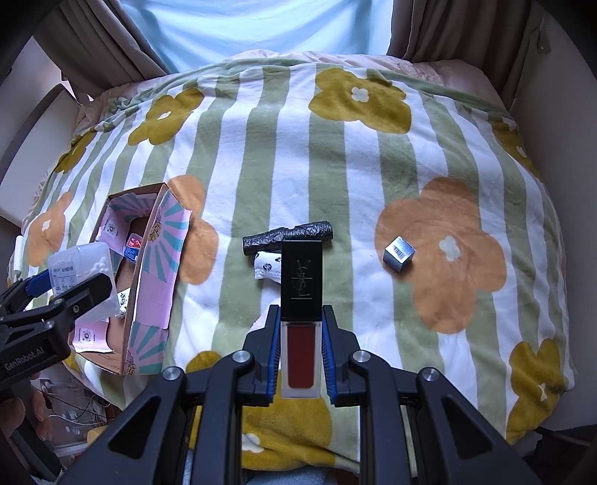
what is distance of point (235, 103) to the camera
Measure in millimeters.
519 mm
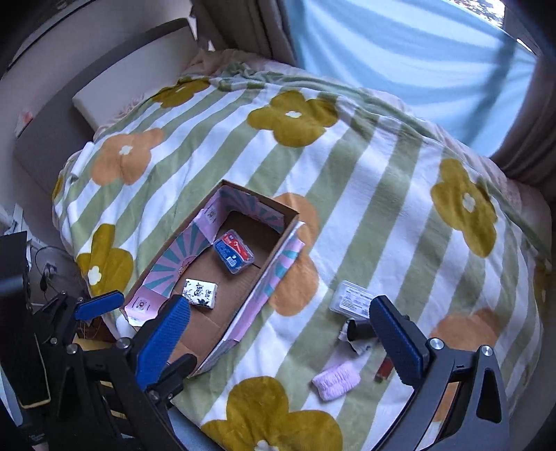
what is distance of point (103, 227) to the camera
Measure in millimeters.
468 mm
